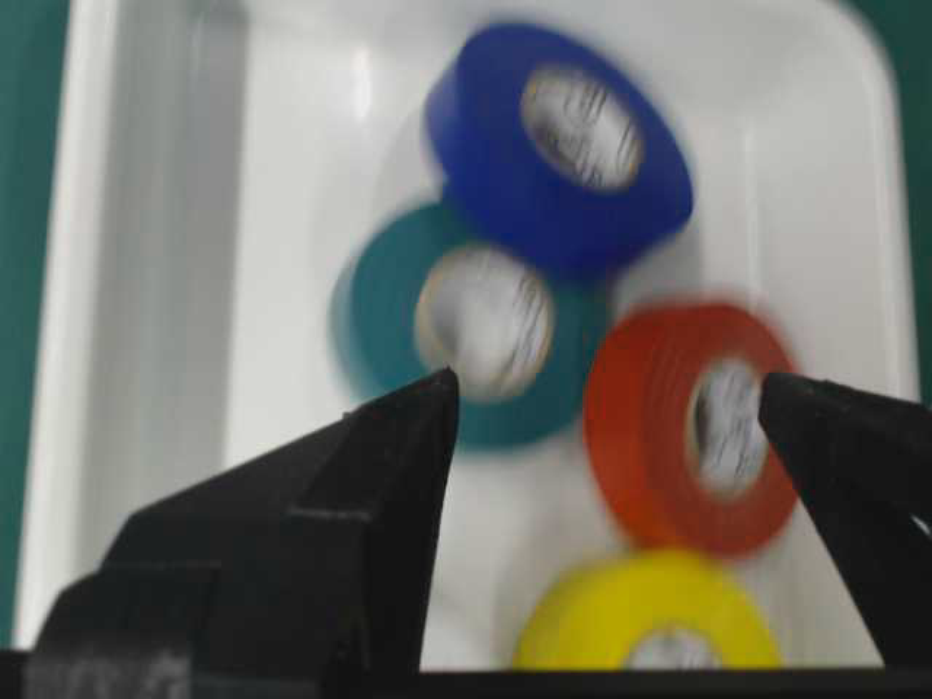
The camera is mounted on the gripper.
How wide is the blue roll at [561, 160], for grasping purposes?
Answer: around 6.6 cm
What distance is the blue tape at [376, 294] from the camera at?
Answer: around 22.8 cm
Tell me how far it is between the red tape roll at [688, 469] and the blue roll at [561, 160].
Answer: around 8.4 cm
